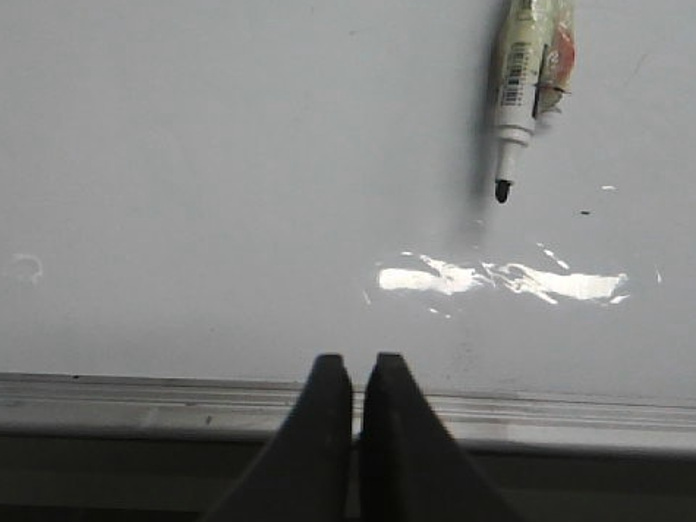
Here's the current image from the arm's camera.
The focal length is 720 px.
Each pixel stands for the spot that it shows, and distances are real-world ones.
How far is it from pixel (386, 122) over to pixel (438, 201)? Roughly is fine.
=> 4 cm
What's nearer the camera in this picture, pixel (512, 519) or pixel (547, 134)?
=> pixel (512, 519)
Could you tell me how far apart pixel (547, 134) and pixel (491, 383) really are? Roughly is fine.
=> 10 cm
Tell me the distance between pixel (512, 519) and pixel (271, 75). Roughly is fine.
=> 22 cm
Tell me how far into the scene pixel (531, 71) sits, measured from the camera. Roughly is fine.
=> 25 cm
Estimate depth: pixel (271, 75). Roughly is fine.
=> 27 cm
